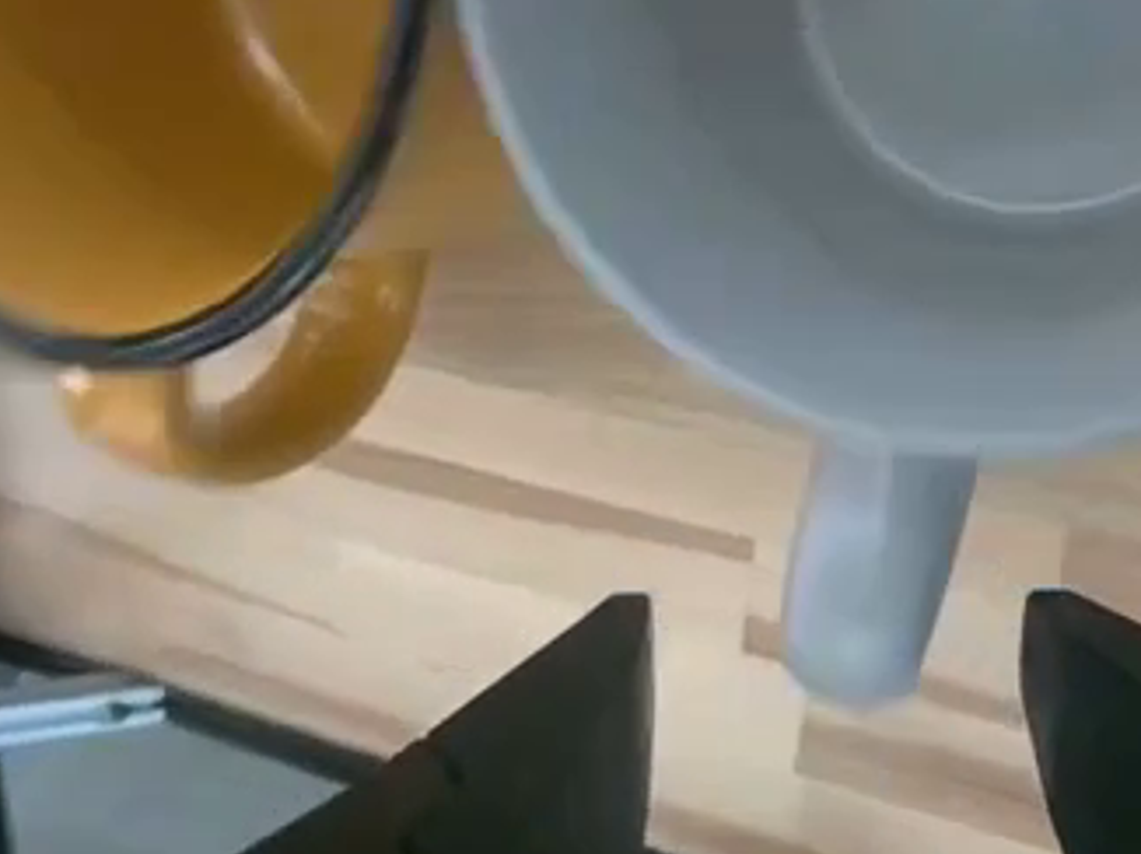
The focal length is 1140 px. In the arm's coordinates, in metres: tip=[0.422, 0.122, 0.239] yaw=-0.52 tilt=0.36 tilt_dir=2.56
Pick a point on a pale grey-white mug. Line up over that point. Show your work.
Pale grey-white mug: at (1058, 99)
Where the gripper would land: (876, 560)
Offset right in the image ≈ 0.009 m
Offset up in the image ≈ 0.045 m
Image right, in the arm's axes = (cos(yaw), sin(yaw)) = (cos(-0.52), sin(-0.52)) = (0.868, -0.497)
Image up, in the arm's axes = (-sin(yaw), cos(yaw)) = (0.497, 0.868)
Move = offset right * image right + offset up * image up = 0.009 * (0.868, -0.497) + 0.045 * (0.497, 0.868) = (0.030, 0.035) m
New position = tip + move = (0.422, 0.122) + (0.030, 0.035) = (0.452, 0.157) m
Length of the move = sqrt(0.030^2 + 0.035^2) = 0.046 m
Lined up before moving (within 0.02 m)? 0.046 >= 0.02, so no
